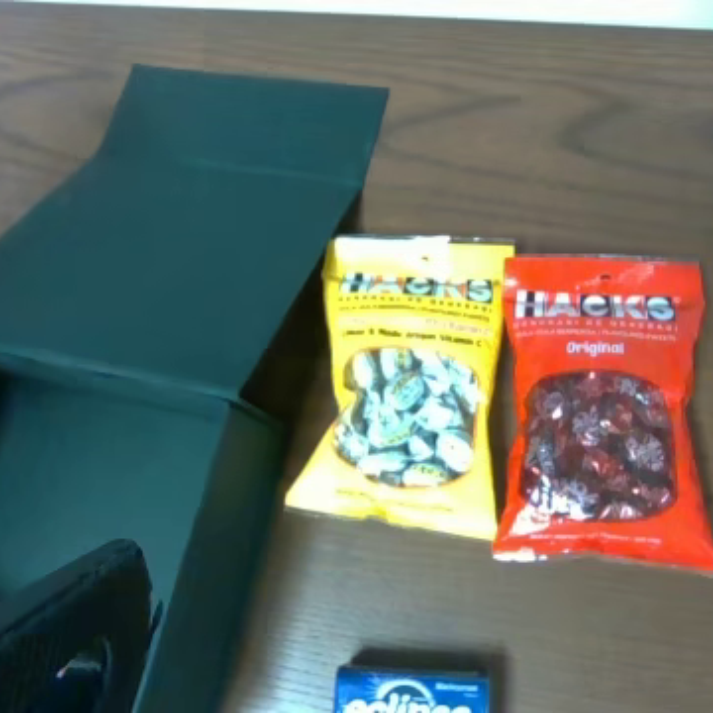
Which direction, right or left, takes the gripper closer to the yellow snack pouch at column 399, row 468?
Left
Comparing the gripper with the red snack pouch at column 605, row 313, is the gripper the one farther to the right?
No
Assuming the yellow snack pouch at column 399, row 468 stays put, should the red snack pouch at column 605, row 313 be carried down or up in the picture to reach it?
Down
If the gripper were moved 8 inches forward, would its fingertips stop short of the red snack pouch at column 605, row 313?
Yes
